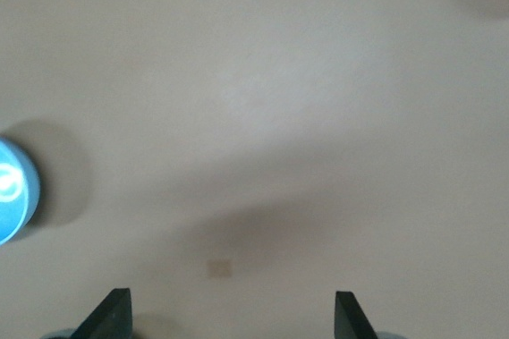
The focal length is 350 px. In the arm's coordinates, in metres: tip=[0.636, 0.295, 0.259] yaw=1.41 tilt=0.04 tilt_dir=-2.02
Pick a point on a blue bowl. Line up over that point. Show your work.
Blue bowl: pixel (4, 181)
Spot straight below the gripper: (256, 197)
Gap right in the image ≈ -0.307 m
Gap up in the image ≈ 0.025 m
Image right, in the arm's axes = (cos(yaw), sin(yaw)) = (cos(1.41), sin(1.41)) = (0.160, 0.987)
Image up, in the arm's axes = (-sin(yaw), cos(yaw)) = (-0.987, 0.160)
Move = gap right × image right + gap up × image up = -0.307 × (0.160, 0.987) + 0.025 × (-0.987, 0.160) = (-0.074, -0.299) m
New position = tip + move = (0.636, 0.295) + (-0.074, -0.299) = (0.562, -0.004) m
Length of the move = √((-0.074)² + (-0.299)²) = 0.308 m
Already lined up (within 0.02 m)? 0.308 ≥ 0.02, so no
